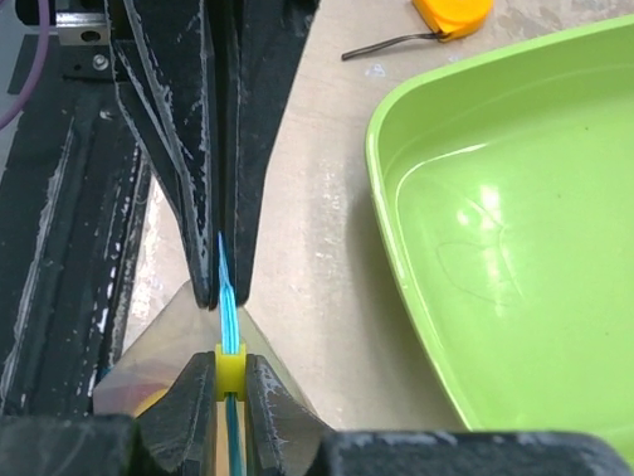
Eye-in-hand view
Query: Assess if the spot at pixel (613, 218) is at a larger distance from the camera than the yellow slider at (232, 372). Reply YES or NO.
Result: YES
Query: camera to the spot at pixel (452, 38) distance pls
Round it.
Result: 49 centimeters
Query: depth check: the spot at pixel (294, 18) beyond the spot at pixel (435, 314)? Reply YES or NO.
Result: NO
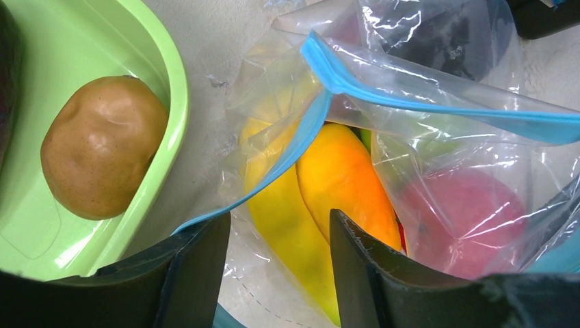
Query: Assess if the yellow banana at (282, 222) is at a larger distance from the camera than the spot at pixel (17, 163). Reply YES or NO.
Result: NO
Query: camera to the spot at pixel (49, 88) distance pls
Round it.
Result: 20 centimeters
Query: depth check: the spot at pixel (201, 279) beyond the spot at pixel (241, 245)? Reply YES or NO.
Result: NO
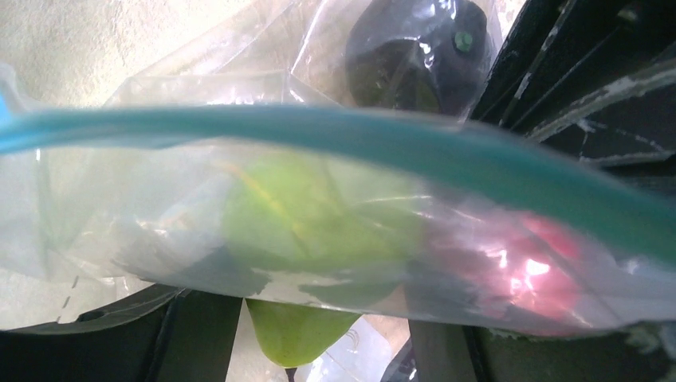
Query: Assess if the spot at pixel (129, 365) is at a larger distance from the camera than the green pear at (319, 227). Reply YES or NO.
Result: NO
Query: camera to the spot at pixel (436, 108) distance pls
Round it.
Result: 15 centimeters
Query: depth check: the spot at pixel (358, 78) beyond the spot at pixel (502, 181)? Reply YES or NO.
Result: YES
